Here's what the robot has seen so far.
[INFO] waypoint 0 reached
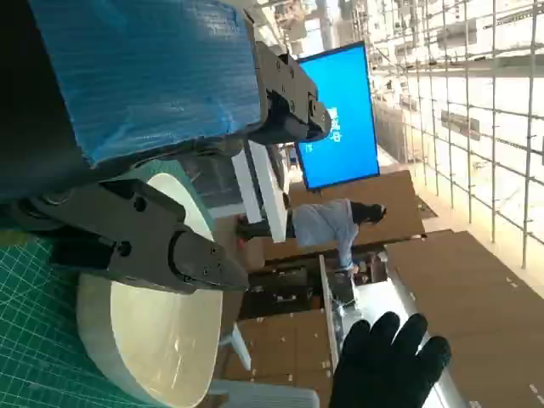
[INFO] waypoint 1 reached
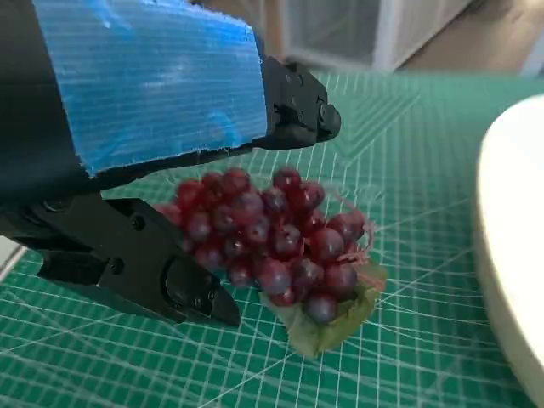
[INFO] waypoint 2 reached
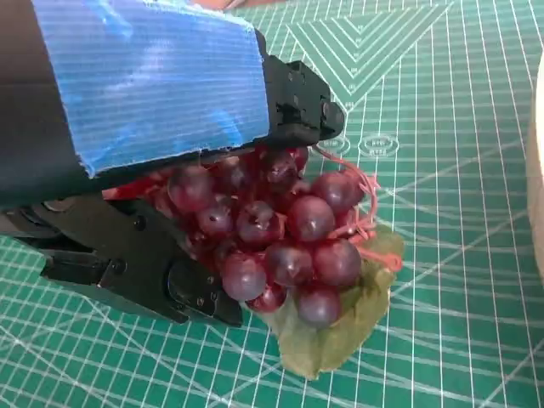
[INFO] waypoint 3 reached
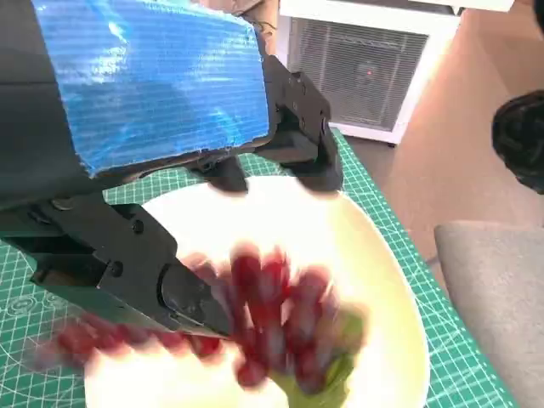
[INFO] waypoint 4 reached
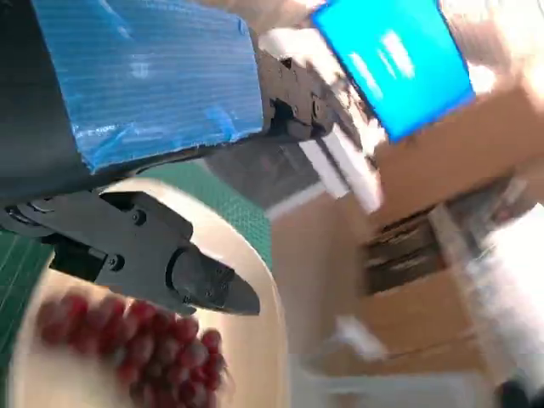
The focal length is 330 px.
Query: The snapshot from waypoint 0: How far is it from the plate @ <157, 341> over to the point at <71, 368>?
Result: About 0.13 metres.
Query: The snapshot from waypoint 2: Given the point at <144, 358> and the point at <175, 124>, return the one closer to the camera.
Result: Looks like the point at <175, 124>.
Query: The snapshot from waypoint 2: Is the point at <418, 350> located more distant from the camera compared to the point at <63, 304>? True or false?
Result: False.
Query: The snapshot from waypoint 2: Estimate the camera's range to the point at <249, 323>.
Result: It's about 0.15 metres away.
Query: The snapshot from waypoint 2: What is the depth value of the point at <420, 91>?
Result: Approximately 0.20 metres.
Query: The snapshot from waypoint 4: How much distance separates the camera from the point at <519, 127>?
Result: Its depth is about 2.87 metres.
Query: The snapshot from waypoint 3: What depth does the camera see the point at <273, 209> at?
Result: The camera is 0.33 metres from the point at <273, 209>.
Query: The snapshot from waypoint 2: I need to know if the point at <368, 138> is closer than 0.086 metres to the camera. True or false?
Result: False.
